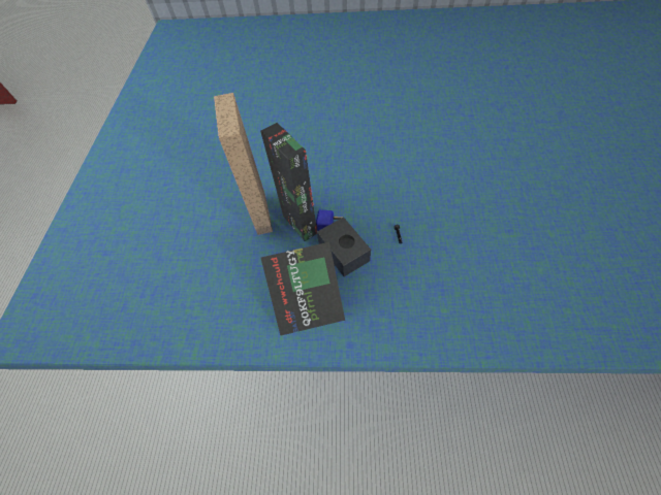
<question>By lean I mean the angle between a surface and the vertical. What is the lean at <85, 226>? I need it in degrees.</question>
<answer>roughly 90 degrees</answer>
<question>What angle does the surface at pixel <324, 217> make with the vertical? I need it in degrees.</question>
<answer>roughly 90 degrees</answer>
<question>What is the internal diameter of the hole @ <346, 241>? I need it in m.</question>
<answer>roughly 0.025 m</answer>
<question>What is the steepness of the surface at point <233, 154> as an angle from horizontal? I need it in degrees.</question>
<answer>roughly 90 degrees</answer>
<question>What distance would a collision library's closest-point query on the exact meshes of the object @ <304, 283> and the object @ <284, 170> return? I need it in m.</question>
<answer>roughly 0.061 m</answer>
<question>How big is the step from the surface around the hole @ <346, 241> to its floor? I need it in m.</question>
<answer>roughly 0.009 m</answer>
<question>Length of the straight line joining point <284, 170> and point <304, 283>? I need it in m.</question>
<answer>roughly 0.152 m</answer>
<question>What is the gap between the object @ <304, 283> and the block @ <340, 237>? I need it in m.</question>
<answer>roughly 0.008 m</answer>
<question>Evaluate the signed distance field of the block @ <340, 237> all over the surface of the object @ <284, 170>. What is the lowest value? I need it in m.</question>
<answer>roughly 0.017 m</answer>
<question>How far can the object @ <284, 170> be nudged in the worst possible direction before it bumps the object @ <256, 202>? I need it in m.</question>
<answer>roughly 0.023 m</answer>
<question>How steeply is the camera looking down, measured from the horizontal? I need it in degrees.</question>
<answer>roughly 58 degrees</answer>
